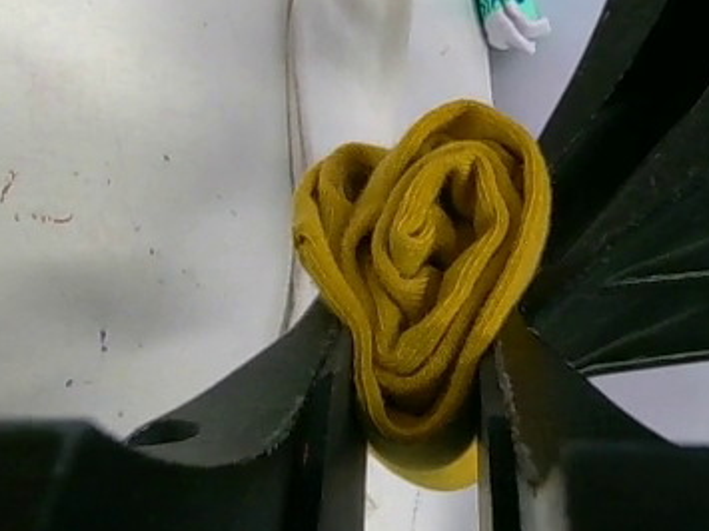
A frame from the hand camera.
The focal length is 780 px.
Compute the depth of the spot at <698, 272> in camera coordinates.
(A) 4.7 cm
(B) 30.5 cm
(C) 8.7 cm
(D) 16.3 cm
D
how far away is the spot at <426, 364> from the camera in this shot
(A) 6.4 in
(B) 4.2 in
B
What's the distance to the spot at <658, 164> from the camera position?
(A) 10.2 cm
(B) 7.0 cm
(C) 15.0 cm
C
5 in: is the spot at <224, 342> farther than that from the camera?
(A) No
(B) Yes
B
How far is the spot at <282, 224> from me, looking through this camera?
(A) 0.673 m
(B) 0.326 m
B
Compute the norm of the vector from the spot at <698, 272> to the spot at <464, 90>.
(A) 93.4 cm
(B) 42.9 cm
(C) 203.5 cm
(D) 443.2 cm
B
